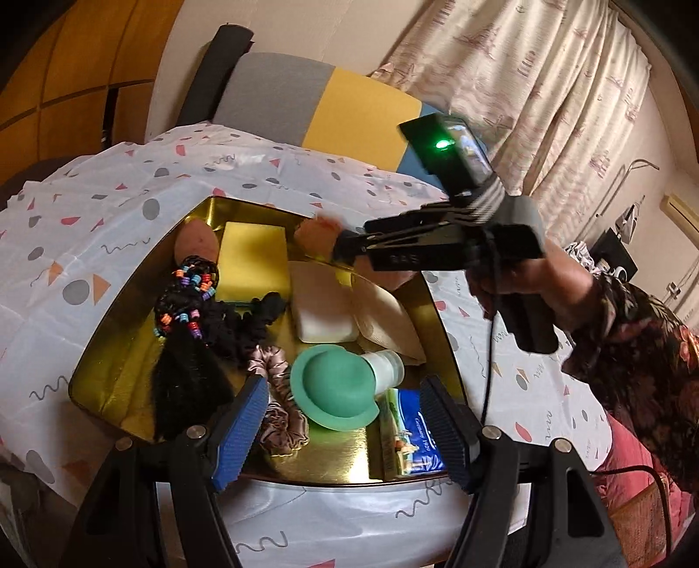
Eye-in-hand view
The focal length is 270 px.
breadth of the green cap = 60 mm
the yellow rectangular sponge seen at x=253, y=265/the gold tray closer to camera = The gold tray
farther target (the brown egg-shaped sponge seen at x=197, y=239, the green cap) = The brown egg-shaped sponge
